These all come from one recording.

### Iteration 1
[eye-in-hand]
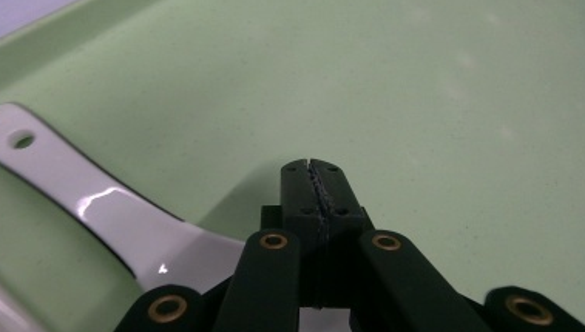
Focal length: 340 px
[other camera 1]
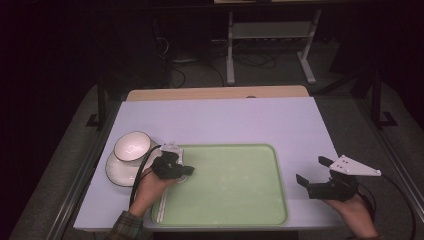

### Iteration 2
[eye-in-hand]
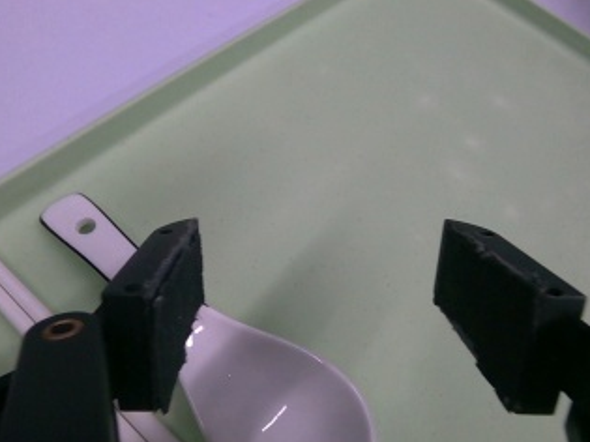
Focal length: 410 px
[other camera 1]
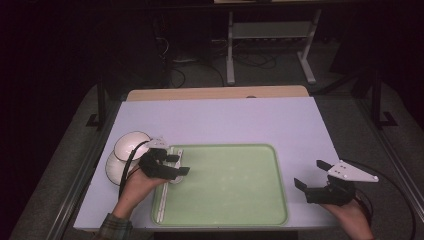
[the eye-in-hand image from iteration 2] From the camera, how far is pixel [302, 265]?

about 16.4 centimeters

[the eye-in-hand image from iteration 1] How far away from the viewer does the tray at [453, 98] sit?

about 16.4 centimeters

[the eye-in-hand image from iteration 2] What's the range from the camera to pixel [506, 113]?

about 24.2 centimeters

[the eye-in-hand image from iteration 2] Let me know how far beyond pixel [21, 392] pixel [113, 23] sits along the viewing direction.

about 15.7 centimeters

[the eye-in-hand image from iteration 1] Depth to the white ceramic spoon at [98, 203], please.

about 9.8 centimeters

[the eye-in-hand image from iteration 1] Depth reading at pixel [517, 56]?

about 19.1 centimeters

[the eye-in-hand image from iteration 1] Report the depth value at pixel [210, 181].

about 11.4 centimeters

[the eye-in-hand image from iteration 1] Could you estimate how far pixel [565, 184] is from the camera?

about 16.0 centimeters

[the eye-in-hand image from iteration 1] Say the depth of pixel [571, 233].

about 14.9 centimeters

